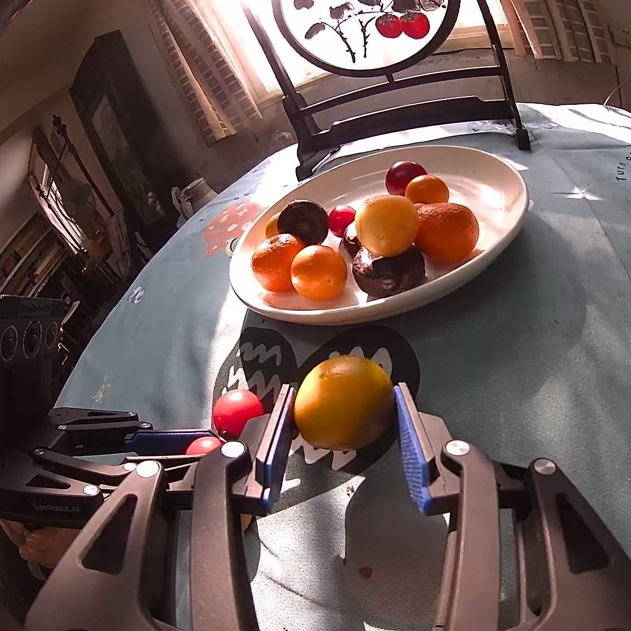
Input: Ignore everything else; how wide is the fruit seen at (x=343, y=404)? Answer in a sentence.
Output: Measured across, the fruit seen at (x=343, y=404) comes to 3.8 centimeters.
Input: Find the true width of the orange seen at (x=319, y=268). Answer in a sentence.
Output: A gripper closing on the orange seen at (x=319, y=268) needs an opening of about 3.7 centimeters.
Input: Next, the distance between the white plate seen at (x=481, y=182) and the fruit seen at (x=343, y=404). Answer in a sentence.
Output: The fruit seen at (x=343, y=404) lies at a distance from the white plate seen at (x=481, y=182) of about 23.5 centimeters.
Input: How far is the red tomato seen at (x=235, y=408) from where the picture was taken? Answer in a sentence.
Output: The red tomato seen at (x=235, y=408) appears at a camera distance of 15.1 centimeters.
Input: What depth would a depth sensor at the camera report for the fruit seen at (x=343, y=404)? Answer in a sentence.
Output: From where the picture was taken, the fruit seen at (x=343, y=404) is about 10.2 centimeters away.
